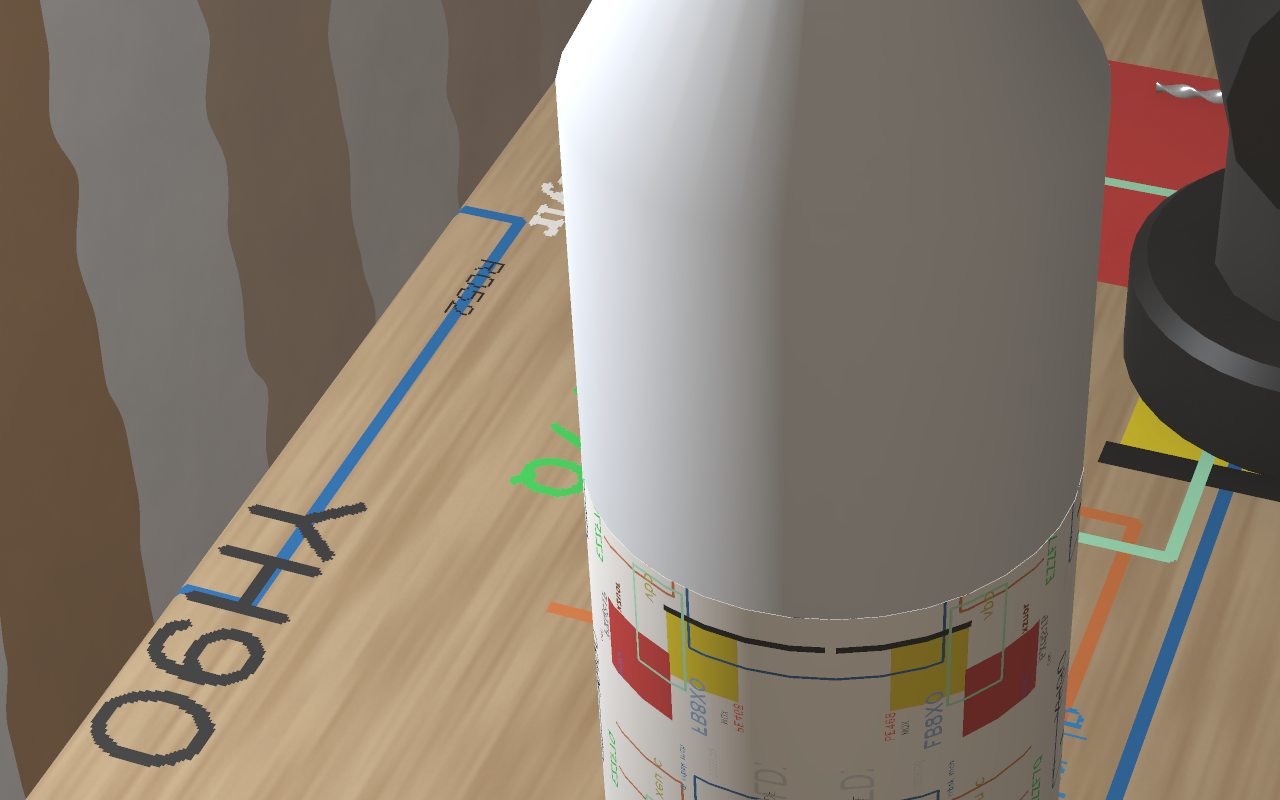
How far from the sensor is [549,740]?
2.208 ft

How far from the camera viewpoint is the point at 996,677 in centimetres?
50.0

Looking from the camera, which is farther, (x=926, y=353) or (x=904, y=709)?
(x=904, y=709)

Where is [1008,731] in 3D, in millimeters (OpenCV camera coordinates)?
(65, 58, 512)

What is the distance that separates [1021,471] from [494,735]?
0.233 meters

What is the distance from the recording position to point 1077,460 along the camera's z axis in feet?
1.617

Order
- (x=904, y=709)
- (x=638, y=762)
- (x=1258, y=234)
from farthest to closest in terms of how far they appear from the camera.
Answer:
(x=1258, y=234)
(x=638, y=762)
(x=904, y=709)

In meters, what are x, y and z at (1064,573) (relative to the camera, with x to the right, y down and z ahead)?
(0.074, 0.030, 0.506)

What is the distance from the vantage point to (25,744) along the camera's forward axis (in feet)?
4.130

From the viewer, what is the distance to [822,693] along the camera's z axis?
49.0 centimetres

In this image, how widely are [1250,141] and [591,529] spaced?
0.763 feet

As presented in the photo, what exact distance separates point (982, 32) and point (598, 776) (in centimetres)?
28.0

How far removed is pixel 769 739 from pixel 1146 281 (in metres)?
0.278

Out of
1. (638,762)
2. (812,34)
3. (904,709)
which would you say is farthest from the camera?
(638,762)

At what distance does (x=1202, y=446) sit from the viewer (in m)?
0.735

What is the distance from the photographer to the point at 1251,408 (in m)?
0.717

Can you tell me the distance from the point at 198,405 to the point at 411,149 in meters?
0.230

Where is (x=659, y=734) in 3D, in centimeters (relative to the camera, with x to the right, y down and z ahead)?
(0.3, 5.9, 51.6)

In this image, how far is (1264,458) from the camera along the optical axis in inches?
28.53

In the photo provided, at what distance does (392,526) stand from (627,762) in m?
0.211

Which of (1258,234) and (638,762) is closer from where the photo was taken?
(638,762)

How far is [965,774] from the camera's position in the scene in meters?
0.511
